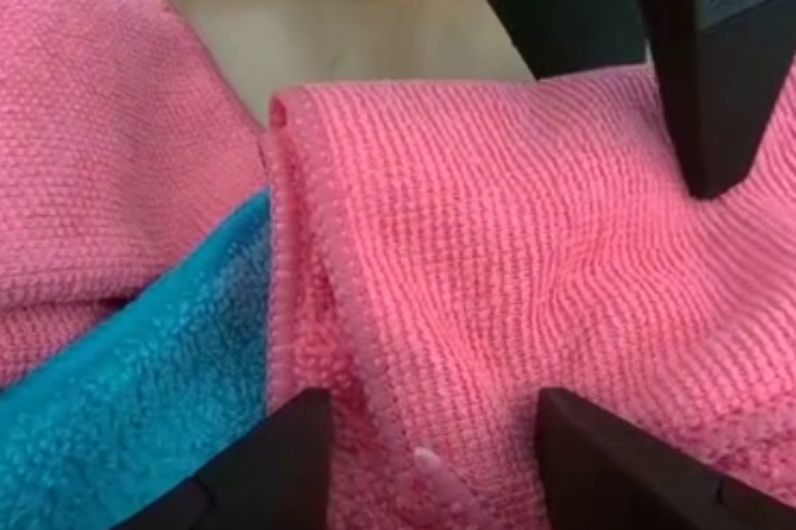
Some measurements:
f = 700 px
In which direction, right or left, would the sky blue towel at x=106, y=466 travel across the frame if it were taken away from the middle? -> left
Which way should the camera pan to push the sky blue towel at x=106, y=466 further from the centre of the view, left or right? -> right
